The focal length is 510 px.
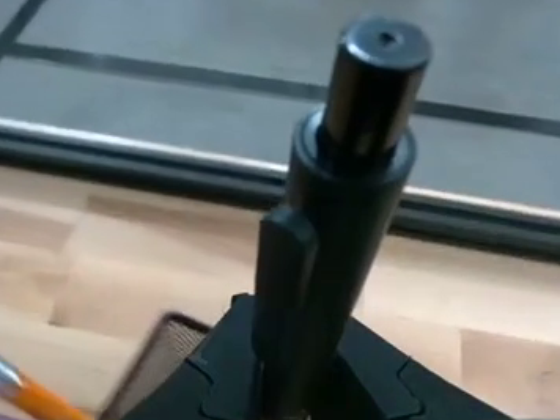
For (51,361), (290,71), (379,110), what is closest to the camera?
(379,110)

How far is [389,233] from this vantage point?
34.0cm

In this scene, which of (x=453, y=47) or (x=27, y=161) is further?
(x=453, y=47)

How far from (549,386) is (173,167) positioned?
25.1 cm

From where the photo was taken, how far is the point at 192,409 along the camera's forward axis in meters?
0.059

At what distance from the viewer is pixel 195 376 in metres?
0.067

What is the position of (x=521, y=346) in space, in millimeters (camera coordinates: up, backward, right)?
(-78, -294, 136)

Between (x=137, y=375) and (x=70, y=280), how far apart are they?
0.072m

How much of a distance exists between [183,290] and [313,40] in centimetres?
179.3

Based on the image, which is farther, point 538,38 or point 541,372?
point 538,38

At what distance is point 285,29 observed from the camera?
1974 mm

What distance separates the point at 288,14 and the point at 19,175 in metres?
1.868

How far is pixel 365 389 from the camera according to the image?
66 millimetres

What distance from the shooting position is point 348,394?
0.235ft

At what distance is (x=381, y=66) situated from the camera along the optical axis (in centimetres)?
4.8

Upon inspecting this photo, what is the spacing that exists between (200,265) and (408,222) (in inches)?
5.28

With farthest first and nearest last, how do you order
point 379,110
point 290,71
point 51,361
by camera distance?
point 290,71 → point 51,361 → point 379,110

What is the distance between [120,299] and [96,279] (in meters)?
0.020

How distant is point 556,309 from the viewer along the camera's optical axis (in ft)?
1.014

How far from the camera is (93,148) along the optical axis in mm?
328

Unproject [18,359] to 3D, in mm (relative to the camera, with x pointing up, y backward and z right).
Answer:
(-78, -253, -137)

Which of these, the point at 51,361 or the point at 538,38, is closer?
the point at 51,361

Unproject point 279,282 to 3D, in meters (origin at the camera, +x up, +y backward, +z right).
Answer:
(-0.009, -0.065, 0.000)
